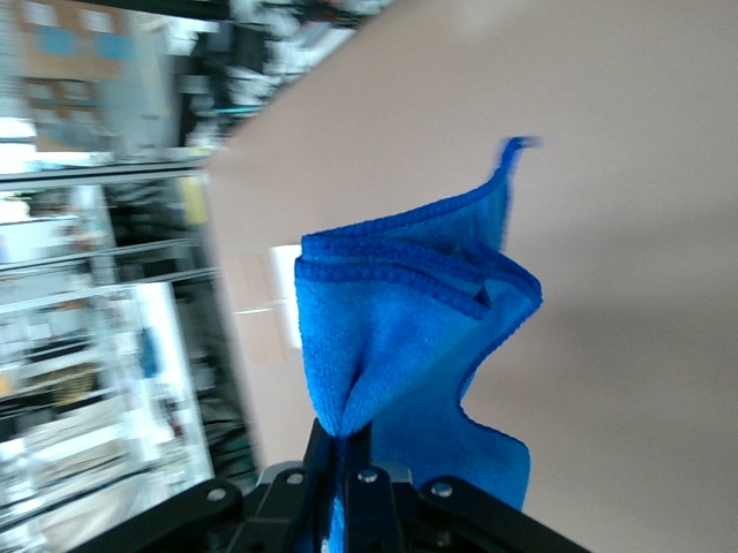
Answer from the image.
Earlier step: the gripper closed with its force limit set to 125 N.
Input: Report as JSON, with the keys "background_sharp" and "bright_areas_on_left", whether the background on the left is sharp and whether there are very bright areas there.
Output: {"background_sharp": false, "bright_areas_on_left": true}
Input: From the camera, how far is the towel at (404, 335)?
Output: Measured from the camera, the towel at (404, 335) is 5.6 inches away.
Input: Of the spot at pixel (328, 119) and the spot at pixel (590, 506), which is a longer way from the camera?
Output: Depth comparison of the spot at pixel (328, 119) and the spot at pixel (590, 506): the farther is the spot at pixel (328, 119).
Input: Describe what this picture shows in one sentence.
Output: A black gripper holds a blue cloth in front of a plain beige surface, with a blurry, cluttered workspace with racks and boxes on the left.
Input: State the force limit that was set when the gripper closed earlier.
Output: 125 N
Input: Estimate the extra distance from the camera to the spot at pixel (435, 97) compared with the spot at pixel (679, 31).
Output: Relative to the camera, the spot at pixel (435, 97) is deeper than the spot at pixel (679, 31) by 9.1 inches.
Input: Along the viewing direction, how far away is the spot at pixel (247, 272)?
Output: The spot at pixel (247, 272) lies at roughly 50.8 inches from the camera.
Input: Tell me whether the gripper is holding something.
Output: Yes, the gripper is holding something.
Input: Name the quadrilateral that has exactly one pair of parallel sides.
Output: A trapezoid (trapezium in British English)
